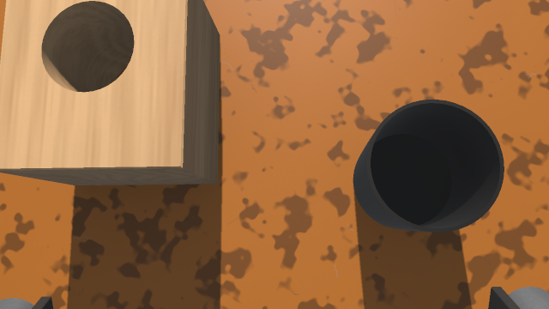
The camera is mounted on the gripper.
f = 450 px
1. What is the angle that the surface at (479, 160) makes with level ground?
about 90°
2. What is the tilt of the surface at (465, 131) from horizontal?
about 90°
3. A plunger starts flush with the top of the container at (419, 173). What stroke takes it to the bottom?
about 4.3 centimetres
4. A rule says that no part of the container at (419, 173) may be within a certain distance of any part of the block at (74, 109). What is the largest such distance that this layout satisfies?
about 5.3 centimetres
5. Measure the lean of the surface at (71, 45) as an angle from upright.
about 0°
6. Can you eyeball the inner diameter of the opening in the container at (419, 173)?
about 3.6 centimetres
